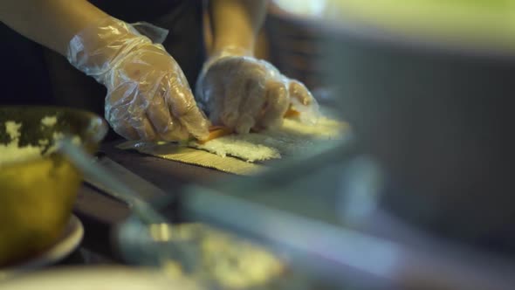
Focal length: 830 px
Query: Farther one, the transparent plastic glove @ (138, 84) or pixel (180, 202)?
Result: Between the transparent plastic glove @ (138, 84) and pixel (180, 202), the object deeper in the scene is the transparent plastic glove @ (138, 84).
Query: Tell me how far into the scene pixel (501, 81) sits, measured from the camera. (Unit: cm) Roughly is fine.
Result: The distance from the camera to pixel (501, 81) is 58 cm.
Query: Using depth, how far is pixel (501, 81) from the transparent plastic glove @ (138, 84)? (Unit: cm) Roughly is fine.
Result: From pixel (501, 81) to the transparent plastic glove @ (138, 84) it is 50 cm.
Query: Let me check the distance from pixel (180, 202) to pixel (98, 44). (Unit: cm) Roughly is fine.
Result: The Euclidean distance from pixel (180, 202) to pixel (98, 44) measures 39 cm.
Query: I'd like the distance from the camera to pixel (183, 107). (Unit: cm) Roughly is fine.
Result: Seen from the camera, pixel (183, 107) lies at a depth of 98 cm.
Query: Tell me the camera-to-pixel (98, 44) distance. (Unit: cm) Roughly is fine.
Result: Pixel (98, 44) has a depth from the camera of 100 cm.
